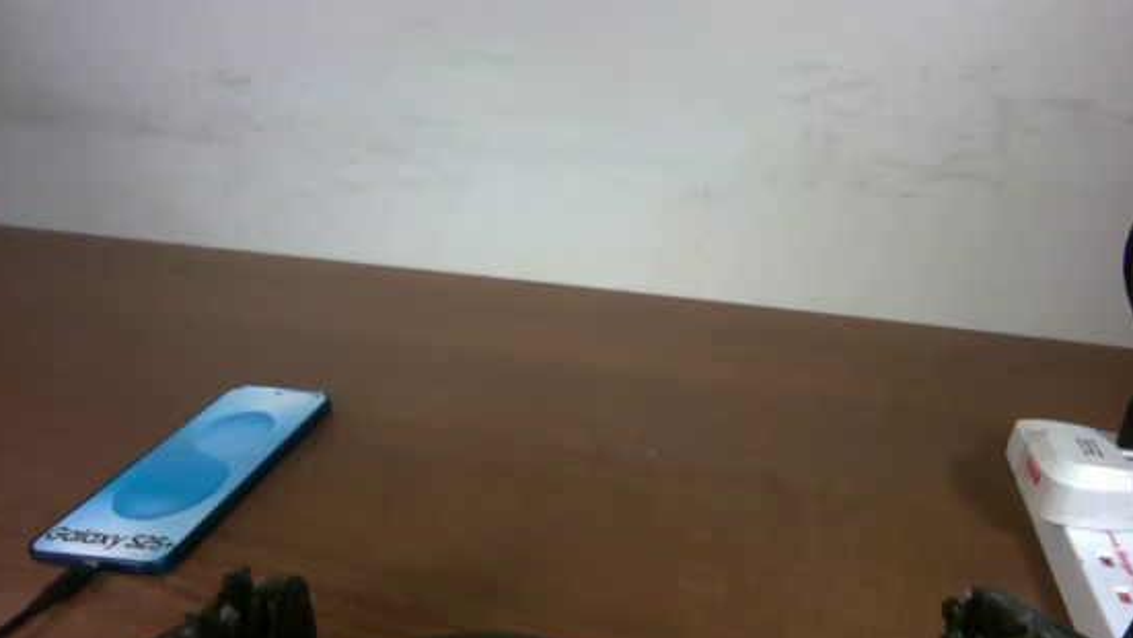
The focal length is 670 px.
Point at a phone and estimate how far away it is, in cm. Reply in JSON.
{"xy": [136, 527], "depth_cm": 33.5}
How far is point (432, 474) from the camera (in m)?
0.394
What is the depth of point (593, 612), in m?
0.308
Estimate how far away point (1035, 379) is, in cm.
51.9
